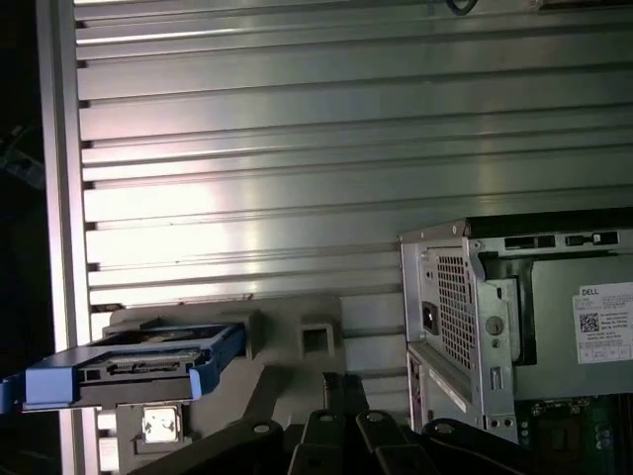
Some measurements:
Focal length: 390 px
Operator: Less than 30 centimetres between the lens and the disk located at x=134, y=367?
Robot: yes
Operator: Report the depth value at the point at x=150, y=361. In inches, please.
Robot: 8.8 inches
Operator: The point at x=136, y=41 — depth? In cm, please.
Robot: 37.9 centimetres
